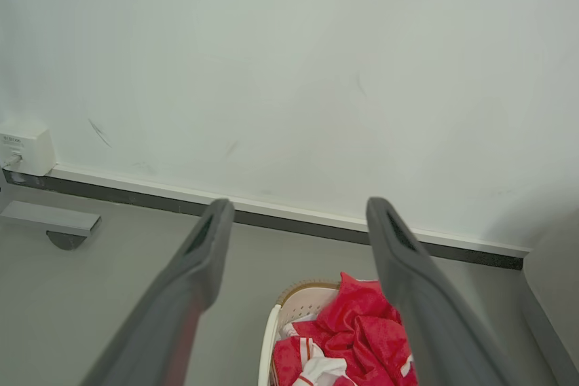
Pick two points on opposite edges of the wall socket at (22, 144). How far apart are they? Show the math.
True size ≈ 10.6 cm
Edges: (16, 121), (30, 174)
Size in the image = √((30 − 16)² + (174 − 121)²) = 55 px
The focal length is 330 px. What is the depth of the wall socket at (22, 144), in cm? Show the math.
Distance = focal length × true size / size in the image = 330 × 10.6 / 55 = 63.6 cm
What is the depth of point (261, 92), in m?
0.592
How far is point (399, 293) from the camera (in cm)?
8.2
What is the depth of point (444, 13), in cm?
50.4
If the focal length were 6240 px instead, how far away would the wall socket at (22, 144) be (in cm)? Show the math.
Distance = focal length × true size / size in the image = 6240 × 10.6 / 55 = 1202.6 cm
